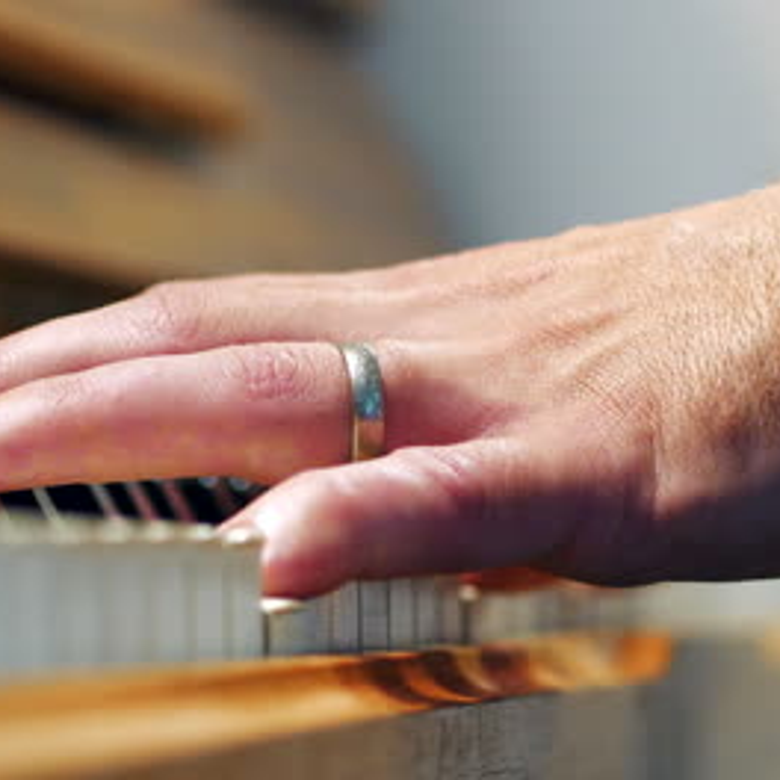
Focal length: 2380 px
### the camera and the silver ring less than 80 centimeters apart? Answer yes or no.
yes

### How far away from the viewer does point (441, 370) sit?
That's 42.5 centimeters.

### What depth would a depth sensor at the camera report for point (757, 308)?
It's roughly 43.2 centimeters from the lens.

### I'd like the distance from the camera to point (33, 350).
I'd say 43.3 centimeters.

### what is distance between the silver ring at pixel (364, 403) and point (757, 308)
They're about 7.4 centimeters apart.

